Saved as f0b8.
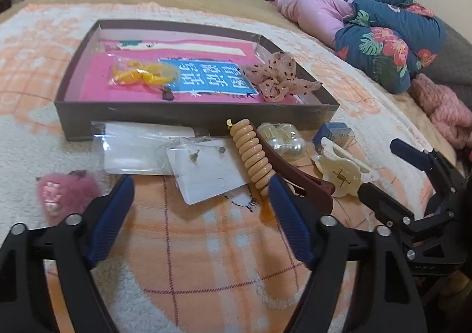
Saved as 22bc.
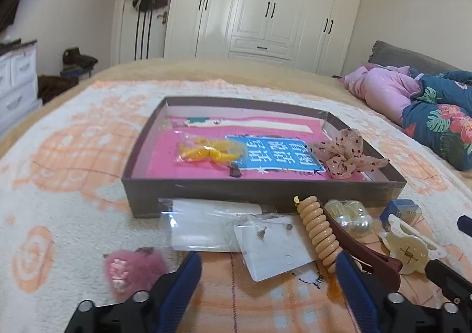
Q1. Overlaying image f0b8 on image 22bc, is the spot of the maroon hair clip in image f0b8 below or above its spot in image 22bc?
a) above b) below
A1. a)

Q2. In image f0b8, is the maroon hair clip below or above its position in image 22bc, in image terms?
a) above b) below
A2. a)

